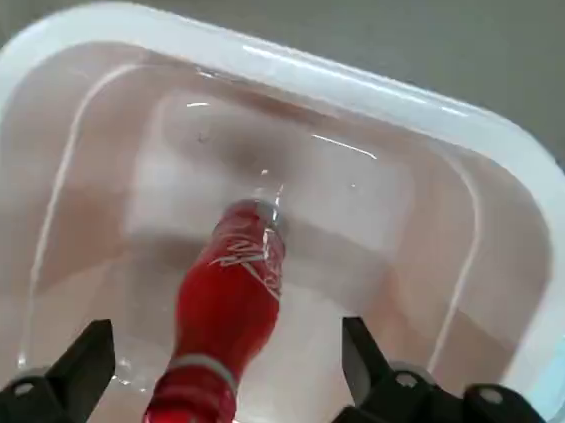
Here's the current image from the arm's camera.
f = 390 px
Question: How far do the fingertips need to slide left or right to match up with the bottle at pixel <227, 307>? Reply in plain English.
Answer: For the bottle at pixel <227, 307>: 0.2 cm left.

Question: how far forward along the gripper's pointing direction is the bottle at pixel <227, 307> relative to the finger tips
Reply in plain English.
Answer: I'd say 1.1 cm.

